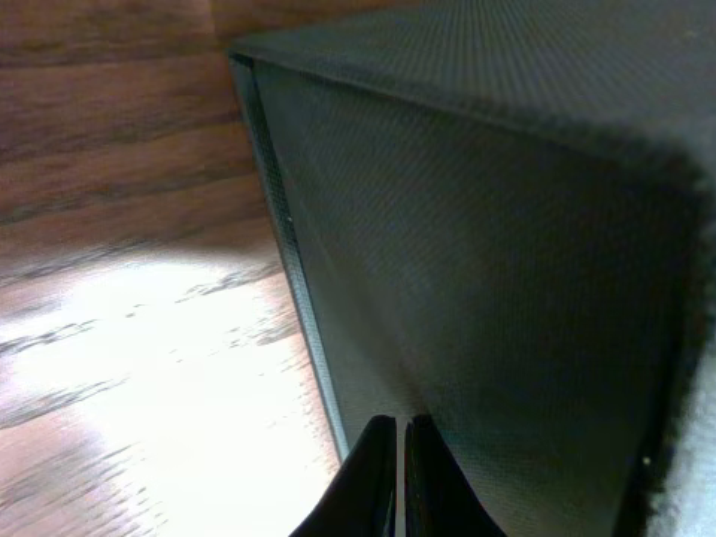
What's the depth of point x=67, y=117 in this frame? 77 mm, roughly.
Depth ordering question: point x=178, y=172 in front of point x=228, y=464 relative to the camera? yes
From where this photo was taken, how far away is point x=290, y=252? It's 107 mm away.
I need the actual distance from point x=255, y=64 to point x=290, y=252, not the on-screen one. 39 mm or so.
depth of point x=255, y=64 It's about 84 mm away.
Depth estimate for point x=117, y=243, please. 90 mm or so.
